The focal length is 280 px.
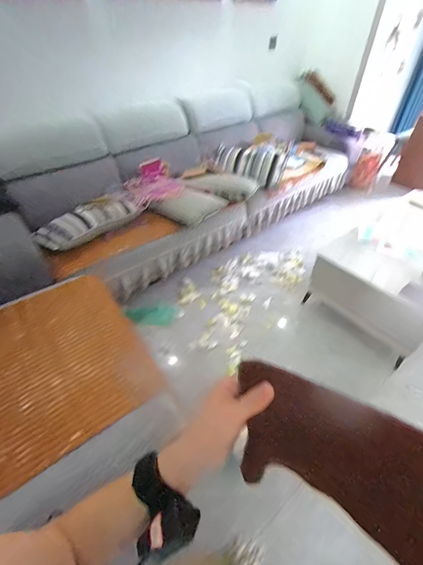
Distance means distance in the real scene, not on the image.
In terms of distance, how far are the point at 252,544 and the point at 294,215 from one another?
209.0 centimetres

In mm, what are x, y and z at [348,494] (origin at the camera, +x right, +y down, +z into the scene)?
(145, 225, 297)

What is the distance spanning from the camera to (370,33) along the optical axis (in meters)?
2.03

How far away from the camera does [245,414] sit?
0.977 ft

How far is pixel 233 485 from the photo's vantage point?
1.17 meters

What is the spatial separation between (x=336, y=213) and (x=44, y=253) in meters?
2.13

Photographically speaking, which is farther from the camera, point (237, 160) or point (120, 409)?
point (237, 160)

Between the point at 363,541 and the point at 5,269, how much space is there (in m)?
1.66

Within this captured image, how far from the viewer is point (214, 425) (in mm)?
308

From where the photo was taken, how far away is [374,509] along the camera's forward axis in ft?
0.94

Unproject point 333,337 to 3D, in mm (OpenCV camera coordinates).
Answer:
(767, 349, 1768)

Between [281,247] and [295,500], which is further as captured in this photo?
[281,247]

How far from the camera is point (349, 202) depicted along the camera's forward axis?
2423mm

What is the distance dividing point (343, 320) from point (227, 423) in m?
1.64

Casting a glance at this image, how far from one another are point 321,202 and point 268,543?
7.498ft

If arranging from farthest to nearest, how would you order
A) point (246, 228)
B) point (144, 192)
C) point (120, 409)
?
point (246, 228), point (144, 192), point (120, 409)

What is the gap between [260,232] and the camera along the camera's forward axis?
7.382ft

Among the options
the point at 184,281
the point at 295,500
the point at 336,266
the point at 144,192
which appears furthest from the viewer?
the point at 184,281

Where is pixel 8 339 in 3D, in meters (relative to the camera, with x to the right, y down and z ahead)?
(-0.787, 0.222, 1.085)

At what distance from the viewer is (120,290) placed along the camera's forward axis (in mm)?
1635

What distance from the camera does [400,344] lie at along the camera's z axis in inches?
59.95

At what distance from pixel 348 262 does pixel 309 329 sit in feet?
1.70
